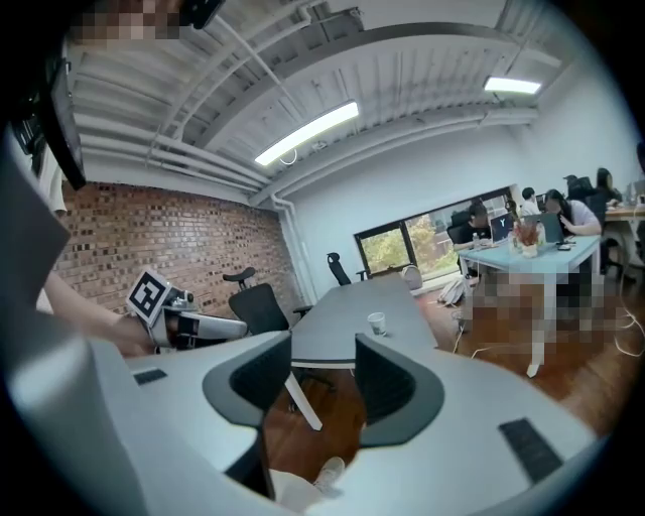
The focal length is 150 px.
Input: Quick one: depth of the cup seen at (377, 323)?
Output: 0.58 m.
Input: What distance separates the point at (395, 196) from the camera?
Output: 2.30 m.
Input: What distance separates the cup seen at (377, 323) from the point at (435, 280)?
Output: 2.53 m.
Input: The point at (264, 284) — depth?
Output: 1.49 m.
Input: What depth does the camera see the point at (236, 231) at?
Output: 1.95 m.
Input: whats closer to the camera the point at (435, 280) or the point at (373, 132)
Output: The point at (373, 132).
Input: How far does the camera sit from the point at (206, 230)?
Output: 1.53 m.
Input: Measure how far the point at (255, 290) and the point at (206, 230) are from each other.
Output: 0.99 m.
